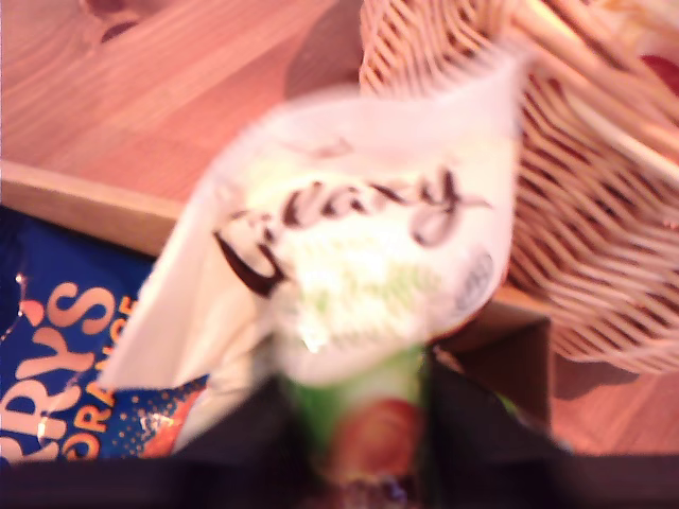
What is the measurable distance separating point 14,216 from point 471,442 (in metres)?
0.130

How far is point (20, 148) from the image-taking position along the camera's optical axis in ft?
0.612

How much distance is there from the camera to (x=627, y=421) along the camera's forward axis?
0.200 m

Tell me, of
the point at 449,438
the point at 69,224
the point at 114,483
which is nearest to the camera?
the point at 114,483

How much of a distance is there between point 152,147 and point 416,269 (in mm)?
148

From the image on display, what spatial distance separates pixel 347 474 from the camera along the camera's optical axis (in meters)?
0.087

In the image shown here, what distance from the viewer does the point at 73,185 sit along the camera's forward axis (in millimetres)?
121

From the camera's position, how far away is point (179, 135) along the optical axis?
0.661ft

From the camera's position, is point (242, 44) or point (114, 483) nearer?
point (114, 483)

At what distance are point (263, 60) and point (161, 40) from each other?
0.148 feet

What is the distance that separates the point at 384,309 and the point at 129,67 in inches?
7.14

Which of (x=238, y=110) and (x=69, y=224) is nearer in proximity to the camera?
(x=69, y=224)

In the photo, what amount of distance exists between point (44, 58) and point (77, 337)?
13.9 centimetres

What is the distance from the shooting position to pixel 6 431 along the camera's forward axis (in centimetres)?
11.9

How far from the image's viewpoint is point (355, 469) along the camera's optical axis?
87 mm

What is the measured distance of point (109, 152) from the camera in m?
0.193

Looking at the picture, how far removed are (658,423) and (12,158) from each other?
0.922 ft

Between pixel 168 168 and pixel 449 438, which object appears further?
pixel 168 168

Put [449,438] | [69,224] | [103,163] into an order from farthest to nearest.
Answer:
[103,163] → [69,224] → [449,438]

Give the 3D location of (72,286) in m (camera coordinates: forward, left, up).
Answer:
(0.133, 0.075, -0.007)

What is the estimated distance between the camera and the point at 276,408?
9.6 cm

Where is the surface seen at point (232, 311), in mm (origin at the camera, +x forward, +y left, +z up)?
(103, 24, -11)

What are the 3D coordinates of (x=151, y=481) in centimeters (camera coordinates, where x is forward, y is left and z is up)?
(5.5, 2.2, -2.5)
